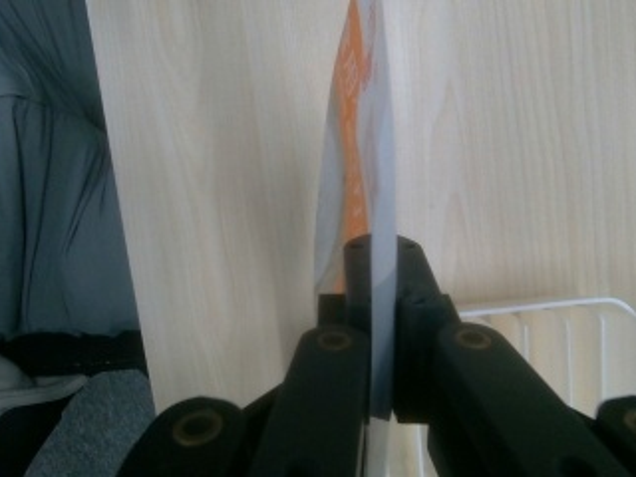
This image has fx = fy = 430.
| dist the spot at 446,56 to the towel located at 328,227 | not in frame |
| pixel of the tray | 605,336 |
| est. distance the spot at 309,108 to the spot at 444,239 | 14.8 cm |
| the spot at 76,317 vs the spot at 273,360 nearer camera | the spot at 273,360 |
